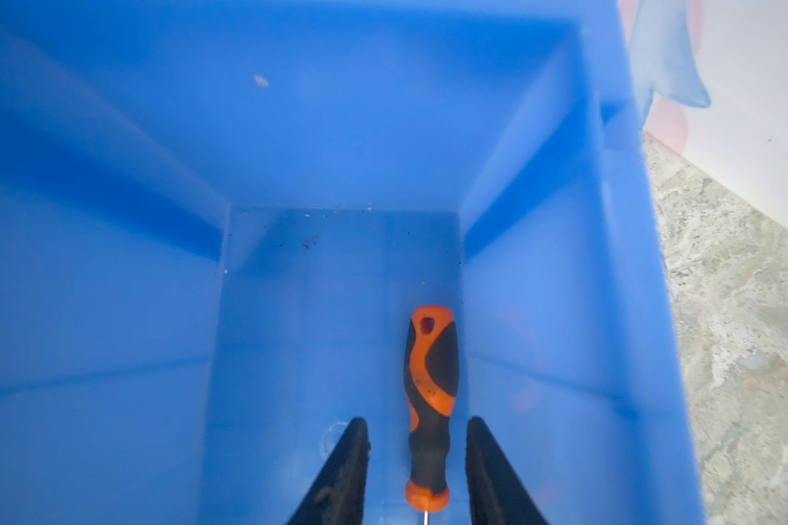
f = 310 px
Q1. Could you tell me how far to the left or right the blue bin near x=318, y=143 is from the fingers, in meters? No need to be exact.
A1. Left 0.03 m

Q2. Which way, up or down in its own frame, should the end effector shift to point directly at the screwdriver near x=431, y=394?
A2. Down

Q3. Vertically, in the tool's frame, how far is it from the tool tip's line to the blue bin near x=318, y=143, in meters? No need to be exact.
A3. Up 0.07 m

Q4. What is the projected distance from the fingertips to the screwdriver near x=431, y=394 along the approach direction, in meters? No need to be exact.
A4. About 0.03 m

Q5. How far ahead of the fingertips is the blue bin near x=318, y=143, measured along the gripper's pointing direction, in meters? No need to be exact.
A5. About 0.06 m

